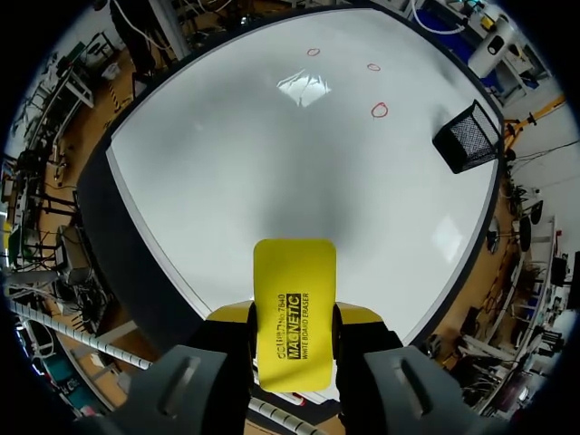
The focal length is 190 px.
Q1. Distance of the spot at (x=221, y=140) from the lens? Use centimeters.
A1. about 21.1 centimeters

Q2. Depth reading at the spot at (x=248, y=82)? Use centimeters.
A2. about 22.1 centimeters

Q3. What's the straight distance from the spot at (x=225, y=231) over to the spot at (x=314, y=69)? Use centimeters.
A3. about 27.5 centimeters

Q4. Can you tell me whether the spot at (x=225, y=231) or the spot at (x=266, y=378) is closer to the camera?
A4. the spot at (x=266, y=378)

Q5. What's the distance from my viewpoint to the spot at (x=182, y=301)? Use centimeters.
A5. about 19.0 centimeters

